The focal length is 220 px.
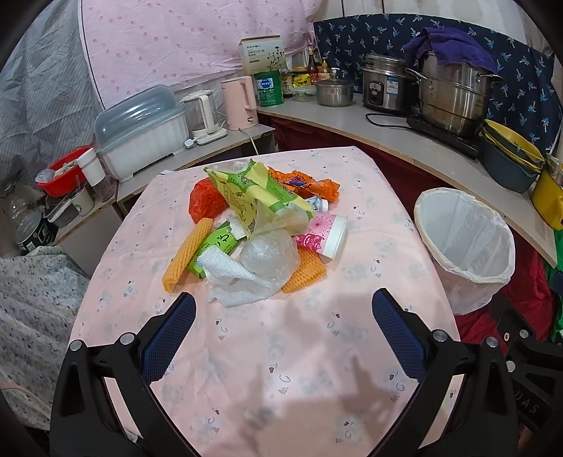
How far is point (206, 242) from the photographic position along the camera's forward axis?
1.120 feet

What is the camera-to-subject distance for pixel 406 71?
1.632 ft

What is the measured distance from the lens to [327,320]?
0.825 feet

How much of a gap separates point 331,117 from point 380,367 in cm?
79.3

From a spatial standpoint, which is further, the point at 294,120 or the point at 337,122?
the point at 294,120

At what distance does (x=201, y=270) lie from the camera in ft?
1.01

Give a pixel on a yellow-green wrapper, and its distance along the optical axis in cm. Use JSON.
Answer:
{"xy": [253, 190], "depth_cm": 24.1}

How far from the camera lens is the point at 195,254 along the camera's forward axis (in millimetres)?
321

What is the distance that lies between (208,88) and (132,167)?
55.4 centimetres

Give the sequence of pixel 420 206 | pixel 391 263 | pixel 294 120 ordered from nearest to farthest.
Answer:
pixel 391 263 < pixel 420 206 < pixel 294 120

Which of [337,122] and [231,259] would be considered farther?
[337,122]

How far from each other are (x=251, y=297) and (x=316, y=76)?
1256mm

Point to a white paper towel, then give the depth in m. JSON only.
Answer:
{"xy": [232, 281], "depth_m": 0.286}

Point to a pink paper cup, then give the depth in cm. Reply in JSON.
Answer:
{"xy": [326, 237], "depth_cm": 29.2}

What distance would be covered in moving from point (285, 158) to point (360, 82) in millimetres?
965

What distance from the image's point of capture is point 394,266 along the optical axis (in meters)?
0.29

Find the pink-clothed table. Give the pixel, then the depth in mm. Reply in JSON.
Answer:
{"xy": [282, 352], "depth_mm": 228}

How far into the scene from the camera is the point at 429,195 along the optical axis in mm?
380

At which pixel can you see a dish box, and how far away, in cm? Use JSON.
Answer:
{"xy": [141, 134], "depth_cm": 63.3}

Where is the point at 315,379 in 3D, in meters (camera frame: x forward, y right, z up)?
(0.199, 0.037, -0.170)

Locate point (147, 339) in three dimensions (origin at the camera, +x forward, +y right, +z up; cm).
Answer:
(6.5, -5.3, -4.4)

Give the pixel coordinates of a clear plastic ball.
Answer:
[269, 257]

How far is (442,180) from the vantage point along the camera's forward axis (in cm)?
42.3
